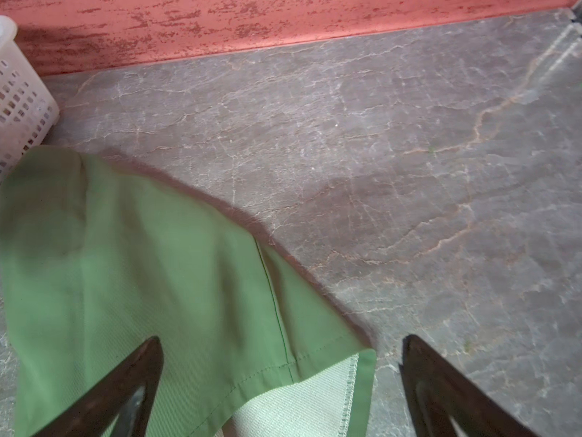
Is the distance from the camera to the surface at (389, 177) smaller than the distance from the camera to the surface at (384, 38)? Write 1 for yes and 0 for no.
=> 1
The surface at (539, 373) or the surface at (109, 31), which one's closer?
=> the surface at (539, 373)
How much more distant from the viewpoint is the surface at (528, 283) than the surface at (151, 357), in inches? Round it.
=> 5 inches
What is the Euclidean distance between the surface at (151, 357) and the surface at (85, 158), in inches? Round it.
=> 10 inches
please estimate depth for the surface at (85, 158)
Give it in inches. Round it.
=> 10 inches
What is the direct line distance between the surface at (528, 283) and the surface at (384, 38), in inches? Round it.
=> 12 inches
